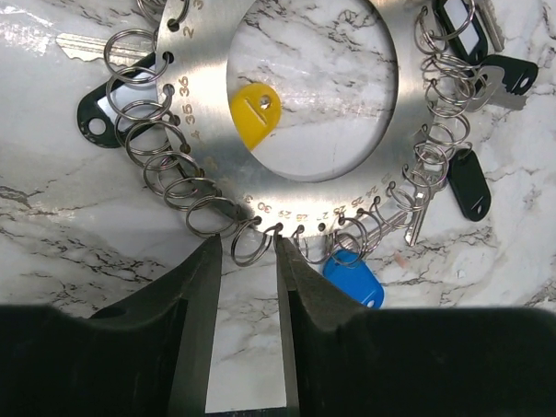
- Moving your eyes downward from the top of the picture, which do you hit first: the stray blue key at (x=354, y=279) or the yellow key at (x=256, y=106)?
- the yellow key
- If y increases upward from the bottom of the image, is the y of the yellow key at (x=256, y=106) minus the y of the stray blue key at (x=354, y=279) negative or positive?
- positive
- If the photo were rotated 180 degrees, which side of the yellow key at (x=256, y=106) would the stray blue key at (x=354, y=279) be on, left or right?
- left
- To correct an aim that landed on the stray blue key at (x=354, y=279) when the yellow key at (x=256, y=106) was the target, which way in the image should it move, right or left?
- left
